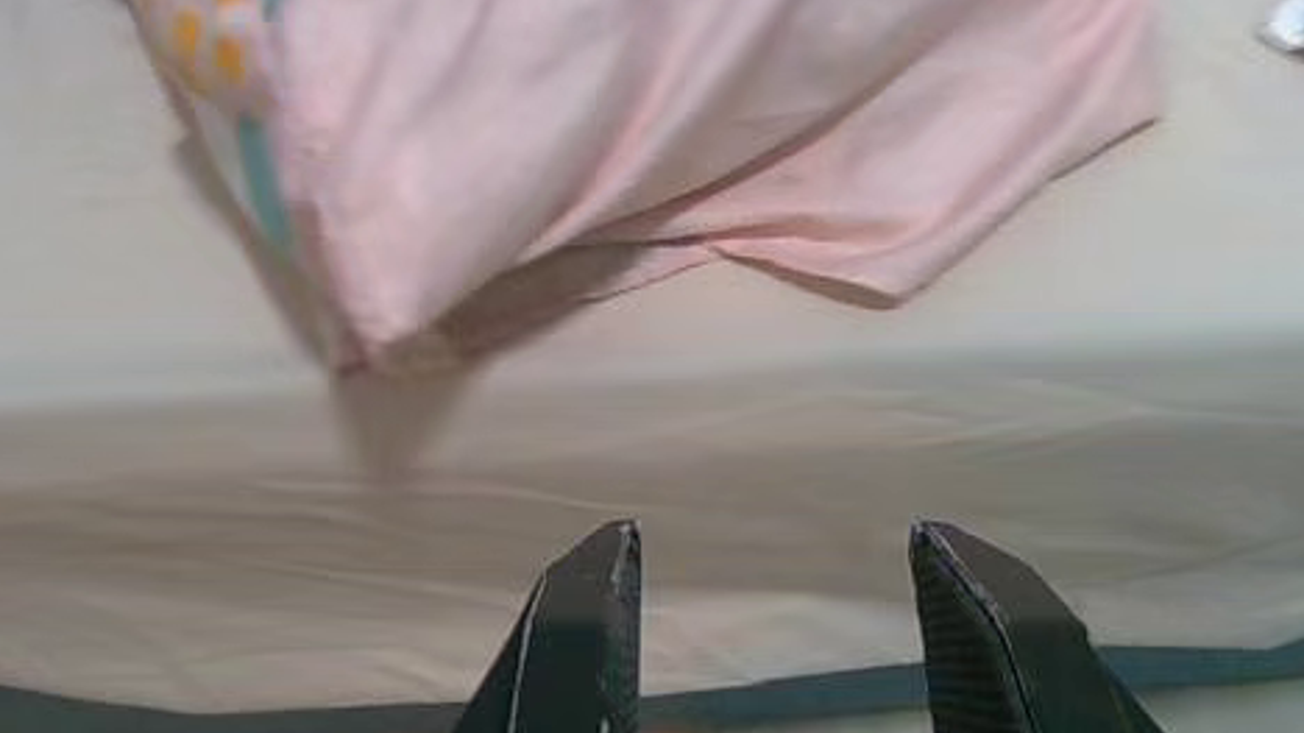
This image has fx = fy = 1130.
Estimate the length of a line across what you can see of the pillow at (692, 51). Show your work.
Actual span: about 37.8 cm
Edge pixels: (157, 51), (1152, 51)
Apparent span = 1152 - 157 = 995 px
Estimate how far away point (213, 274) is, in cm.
42.9
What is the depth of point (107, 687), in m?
0.53
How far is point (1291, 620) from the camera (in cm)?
55.7
